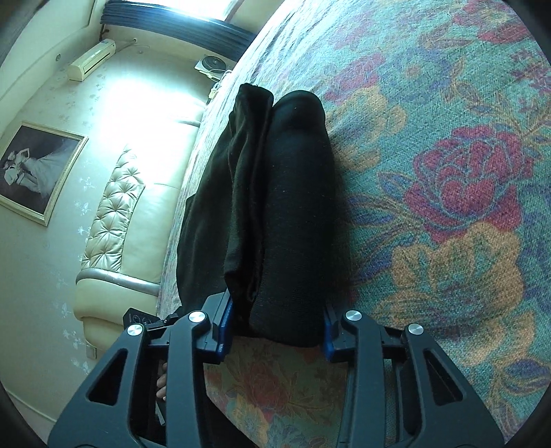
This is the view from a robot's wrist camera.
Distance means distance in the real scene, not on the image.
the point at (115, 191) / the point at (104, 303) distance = 0.783 m
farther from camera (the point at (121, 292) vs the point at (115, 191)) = the point at (115, 191)
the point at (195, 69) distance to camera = 2.215 m
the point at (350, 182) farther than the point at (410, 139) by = 0.039 m
